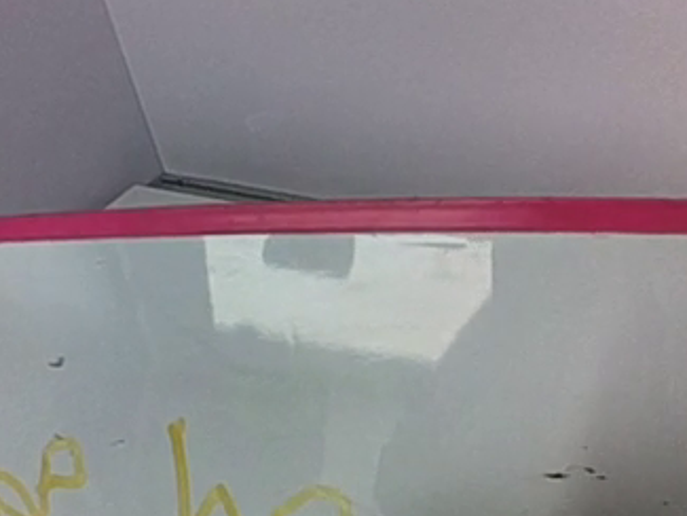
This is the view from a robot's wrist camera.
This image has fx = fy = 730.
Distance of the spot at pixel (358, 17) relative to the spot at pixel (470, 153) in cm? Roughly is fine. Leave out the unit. 14
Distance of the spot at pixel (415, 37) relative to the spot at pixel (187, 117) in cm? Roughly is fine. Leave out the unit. 31
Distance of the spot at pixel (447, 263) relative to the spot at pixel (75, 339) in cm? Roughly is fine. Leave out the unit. 7
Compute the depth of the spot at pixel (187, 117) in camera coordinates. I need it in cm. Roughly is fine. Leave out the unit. 76
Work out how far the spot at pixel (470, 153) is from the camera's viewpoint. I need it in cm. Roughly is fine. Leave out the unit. 58
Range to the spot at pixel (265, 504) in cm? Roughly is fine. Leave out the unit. 12
